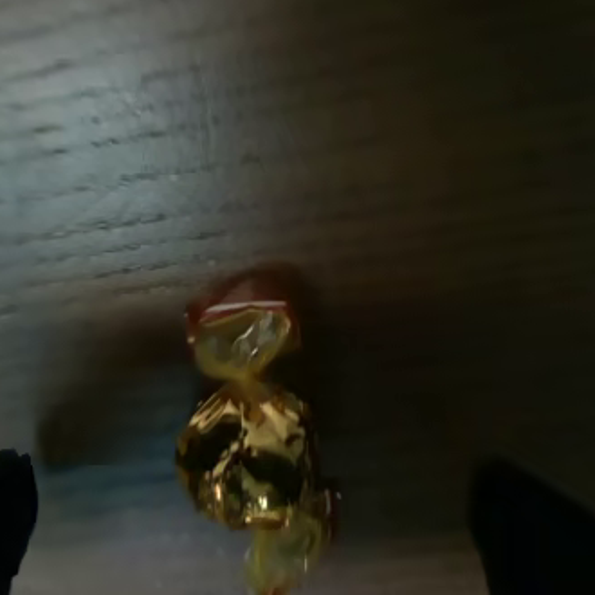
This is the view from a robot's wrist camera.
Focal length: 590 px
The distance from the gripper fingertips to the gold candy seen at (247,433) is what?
1.5 cm
